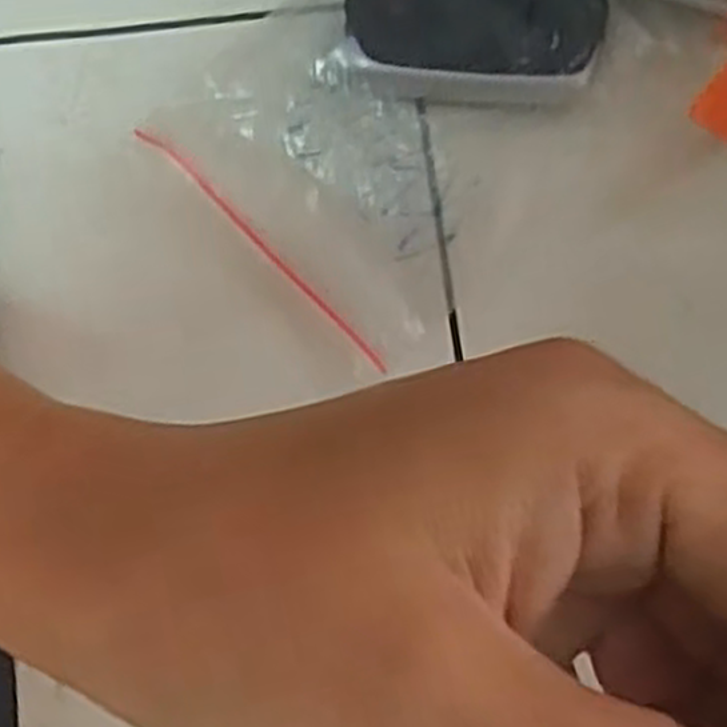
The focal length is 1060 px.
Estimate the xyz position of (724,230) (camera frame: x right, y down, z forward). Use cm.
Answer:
(8.3, -3.0, 25.1)

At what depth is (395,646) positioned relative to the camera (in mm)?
113

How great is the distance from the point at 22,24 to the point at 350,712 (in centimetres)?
19.9

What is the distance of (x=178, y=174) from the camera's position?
0.24 meters

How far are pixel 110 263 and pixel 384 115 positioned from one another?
71 mm

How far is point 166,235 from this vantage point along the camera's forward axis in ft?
0.79

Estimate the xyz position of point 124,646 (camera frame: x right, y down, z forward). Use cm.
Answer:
(-2.9, 3.4, 12.5)

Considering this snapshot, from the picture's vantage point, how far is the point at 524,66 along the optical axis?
0.24 meters

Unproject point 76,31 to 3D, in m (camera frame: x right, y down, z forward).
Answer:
(-0.068, -0.079, 0.255)

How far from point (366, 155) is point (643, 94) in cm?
6.5

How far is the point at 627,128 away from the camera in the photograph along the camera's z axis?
249mm

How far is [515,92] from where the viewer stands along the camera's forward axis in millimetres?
245

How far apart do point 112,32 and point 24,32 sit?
2.1 centimetres

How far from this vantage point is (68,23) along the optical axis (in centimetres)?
25.5

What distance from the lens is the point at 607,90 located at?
24.7 cm

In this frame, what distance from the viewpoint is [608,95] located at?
9.75 inches
